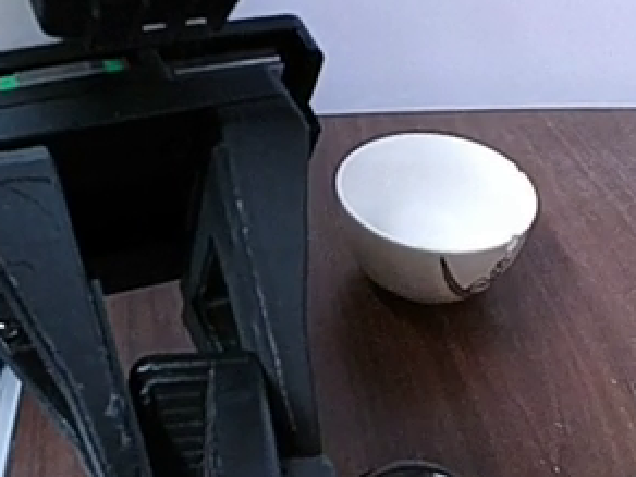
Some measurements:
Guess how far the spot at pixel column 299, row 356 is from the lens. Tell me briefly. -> 133 millimetres or so.
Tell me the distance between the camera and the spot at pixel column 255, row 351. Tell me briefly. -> 135 millimetres.
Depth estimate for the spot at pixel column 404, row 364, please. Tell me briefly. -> Around 400 millimetres.
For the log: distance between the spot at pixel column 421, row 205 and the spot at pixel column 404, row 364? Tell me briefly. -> Best guess: 112 millimetres.
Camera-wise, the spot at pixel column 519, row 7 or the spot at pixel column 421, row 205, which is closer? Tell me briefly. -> the spot at pixel column 421, row 205
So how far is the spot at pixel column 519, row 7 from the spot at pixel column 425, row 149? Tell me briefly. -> Just about 265 millimetres.
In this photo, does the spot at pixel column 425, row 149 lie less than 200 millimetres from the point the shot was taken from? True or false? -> false
